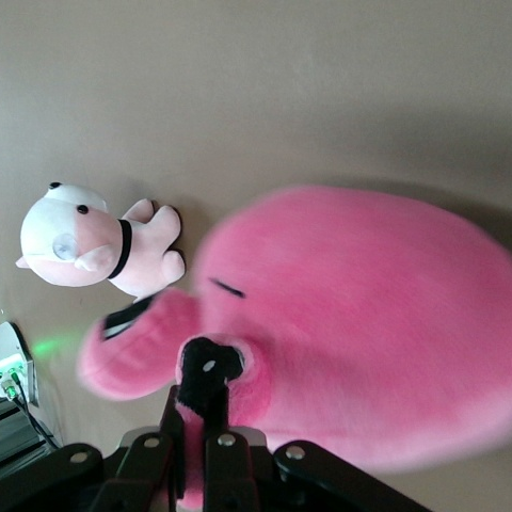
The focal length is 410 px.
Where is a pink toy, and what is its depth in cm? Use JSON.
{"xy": [76, 245], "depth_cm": 41.5}
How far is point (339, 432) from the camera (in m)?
0.172
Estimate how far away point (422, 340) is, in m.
0.180
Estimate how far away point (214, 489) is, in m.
0.089
